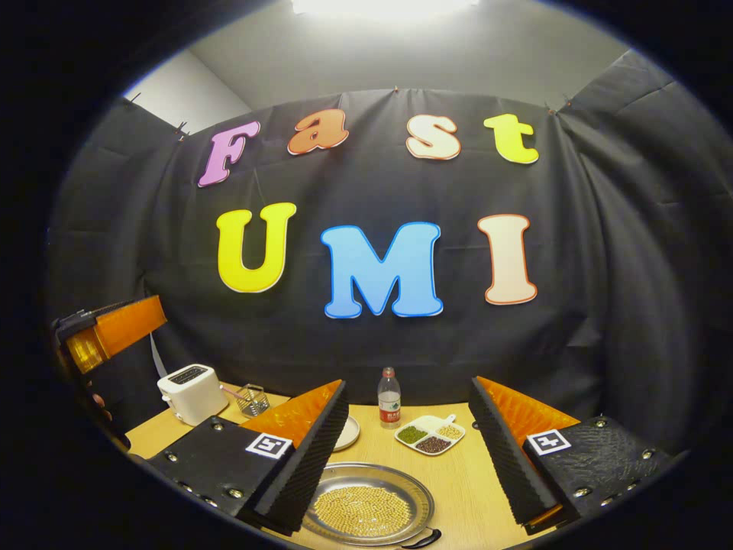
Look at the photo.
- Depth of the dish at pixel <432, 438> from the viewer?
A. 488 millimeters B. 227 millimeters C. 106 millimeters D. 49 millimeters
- A
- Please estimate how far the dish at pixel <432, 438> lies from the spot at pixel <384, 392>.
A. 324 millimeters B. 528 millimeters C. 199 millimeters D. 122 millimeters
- C
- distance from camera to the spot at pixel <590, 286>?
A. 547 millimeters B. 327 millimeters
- A
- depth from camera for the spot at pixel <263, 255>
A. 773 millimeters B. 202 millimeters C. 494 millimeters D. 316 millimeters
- A
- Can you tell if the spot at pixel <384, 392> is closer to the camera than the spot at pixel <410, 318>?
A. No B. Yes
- B
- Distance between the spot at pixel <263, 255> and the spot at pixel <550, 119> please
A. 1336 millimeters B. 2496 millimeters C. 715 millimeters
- A
